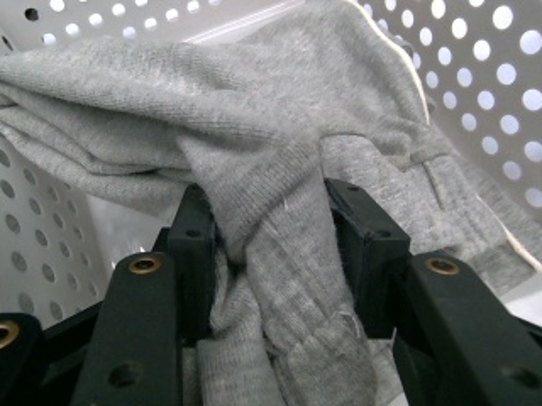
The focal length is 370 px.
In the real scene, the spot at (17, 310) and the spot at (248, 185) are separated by 3 inches, point to point.
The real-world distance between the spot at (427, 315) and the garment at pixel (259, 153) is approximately 2 inches.
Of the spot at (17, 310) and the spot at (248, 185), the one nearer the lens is the spot at (248, 185).
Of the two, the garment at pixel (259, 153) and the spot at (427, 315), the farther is the garment at pixel (259, 153).
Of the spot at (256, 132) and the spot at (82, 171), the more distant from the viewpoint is the spot at (82, 171).
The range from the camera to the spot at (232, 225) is 3 inches.
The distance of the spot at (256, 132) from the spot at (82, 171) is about 3 inches.
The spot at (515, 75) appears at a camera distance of 6 inches.
